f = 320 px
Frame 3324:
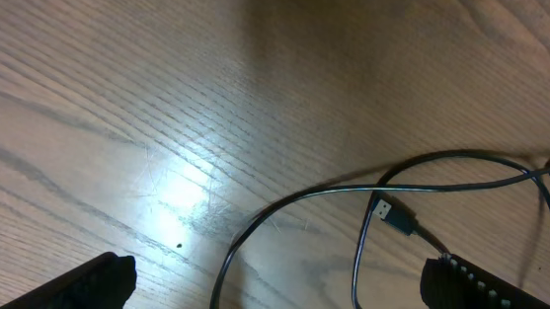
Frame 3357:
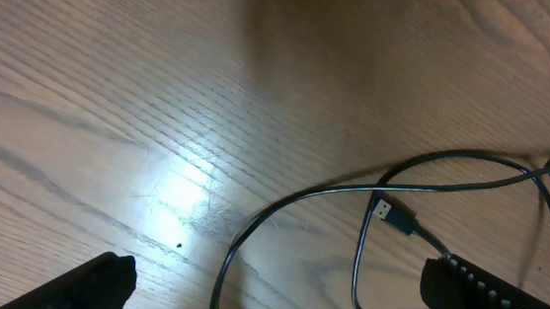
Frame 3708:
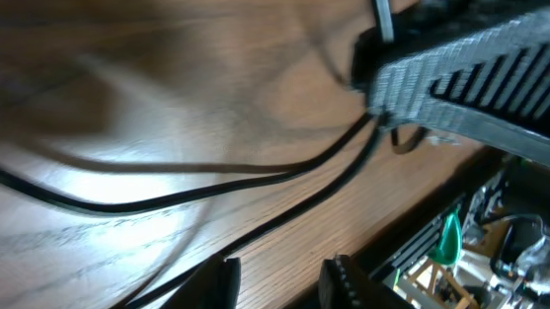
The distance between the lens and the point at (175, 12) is 10.7 cm.
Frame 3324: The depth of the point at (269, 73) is 21.8 cm.
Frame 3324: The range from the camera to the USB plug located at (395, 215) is 24.6 cm.
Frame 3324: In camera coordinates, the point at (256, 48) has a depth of 21.4 cm.
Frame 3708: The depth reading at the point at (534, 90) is 8.5 cm.
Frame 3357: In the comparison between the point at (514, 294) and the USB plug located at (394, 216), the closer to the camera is the point at (514, 294).
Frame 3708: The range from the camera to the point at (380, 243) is 29.0 cm.
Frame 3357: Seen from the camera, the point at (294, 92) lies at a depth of 22.3 cm.
